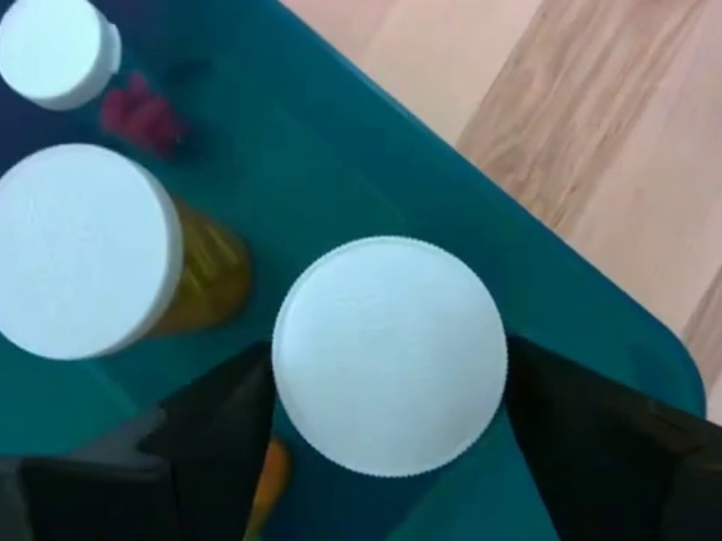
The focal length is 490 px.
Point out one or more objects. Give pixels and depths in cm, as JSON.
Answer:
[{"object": "large white cap", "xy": [390, 353], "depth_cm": 8.5}]

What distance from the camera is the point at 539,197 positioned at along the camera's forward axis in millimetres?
160

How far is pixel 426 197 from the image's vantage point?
6.23 inches

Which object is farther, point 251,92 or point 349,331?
point 251,92

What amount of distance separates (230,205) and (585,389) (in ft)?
0.418

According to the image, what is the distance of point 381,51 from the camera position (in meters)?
0.166

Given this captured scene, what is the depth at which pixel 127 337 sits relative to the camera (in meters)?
0.090

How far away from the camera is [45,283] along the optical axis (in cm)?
9.1

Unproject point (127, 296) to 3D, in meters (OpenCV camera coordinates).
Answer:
(-0.044, 0.005, 0.090)

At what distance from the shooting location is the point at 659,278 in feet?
0.509

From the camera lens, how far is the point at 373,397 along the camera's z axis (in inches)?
3.31

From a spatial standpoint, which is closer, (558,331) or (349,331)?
(349,331)

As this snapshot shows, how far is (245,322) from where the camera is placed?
0.164m

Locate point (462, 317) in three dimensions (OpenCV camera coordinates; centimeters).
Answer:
(1.7, 0.8, 8.5)

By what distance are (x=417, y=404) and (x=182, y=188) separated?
0.405 feet

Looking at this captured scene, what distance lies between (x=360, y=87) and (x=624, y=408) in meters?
0.126
